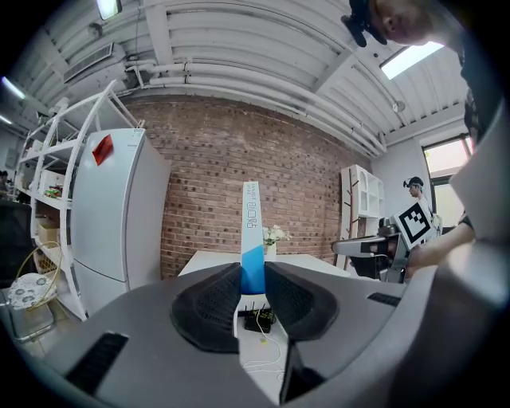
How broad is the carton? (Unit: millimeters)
22

